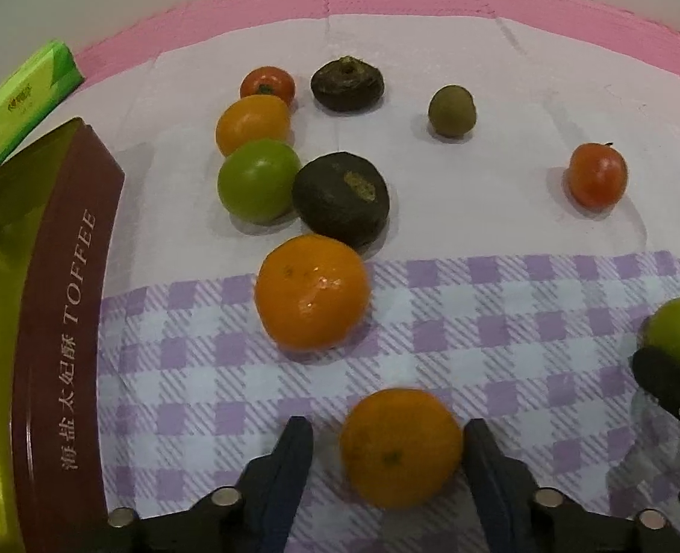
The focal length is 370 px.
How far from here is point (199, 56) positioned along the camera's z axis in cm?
26.3

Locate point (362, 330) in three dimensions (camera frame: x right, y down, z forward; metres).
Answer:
(0.009, 0.021, 0.142)

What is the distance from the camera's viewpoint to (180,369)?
0.14 m

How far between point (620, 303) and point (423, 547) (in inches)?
5.39

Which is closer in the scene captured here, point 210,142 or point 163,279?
point 163,279

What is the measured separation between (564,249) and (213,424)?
0.563 feet

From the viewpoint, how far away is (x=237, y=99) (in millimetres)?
221

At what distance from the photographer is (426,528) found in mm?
106

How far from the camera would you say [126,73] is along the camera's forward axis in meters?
0.28

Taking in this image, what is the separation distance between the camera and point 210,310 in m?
0.15

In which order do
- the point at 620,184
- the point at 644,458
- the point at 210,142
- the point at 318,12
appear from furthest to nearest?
the point at 318,12
the point at 210,142
the point at 620,184
the point at 644,458

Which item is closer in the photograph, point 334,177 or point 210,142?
point 334,177

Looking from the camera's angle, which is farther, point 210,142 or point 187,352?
point 210,142

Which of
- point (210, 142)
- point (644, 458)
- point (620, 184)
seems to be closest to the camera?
point (644, 458)

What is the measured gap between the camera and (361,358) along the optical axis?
13.7cm

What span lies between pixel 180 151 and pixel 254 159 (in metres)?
0.09

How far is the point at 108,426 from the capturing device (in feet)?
0.45

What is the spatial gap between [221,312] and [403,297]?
7.6 centimetres

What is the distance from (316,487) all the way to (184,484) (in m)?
0.06

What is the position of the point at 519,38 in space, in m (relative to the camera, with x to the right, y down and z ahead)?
(0.142, -0.211, 0.243)

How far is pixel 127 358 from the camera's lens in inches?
5.83

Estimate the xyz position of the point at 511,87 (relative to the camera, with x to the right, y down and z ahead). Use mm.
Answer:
(109, -133, 209)

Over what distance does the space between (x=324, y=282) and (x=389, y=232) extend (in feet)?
0.18
